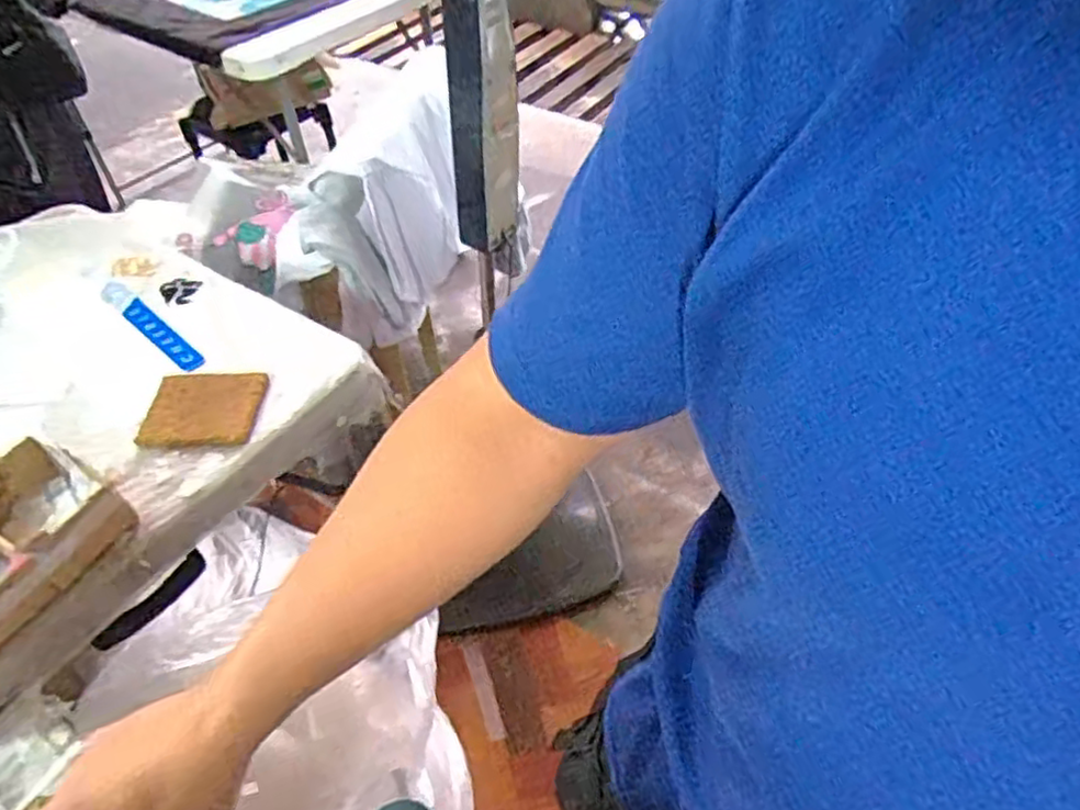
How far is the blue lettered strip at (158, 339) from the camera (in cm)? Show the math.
Edges: (128, 305), (198, 368)
Real span ≈ 10.9 cm
Span in the image = sqrt((198 - 128)^2 + (368 - 305)^2) = 94 px
Focal length ≈ 730 px
Depth = focal length * real span / span in the image = 730 * 10.9 / 94 = 84.6 cm
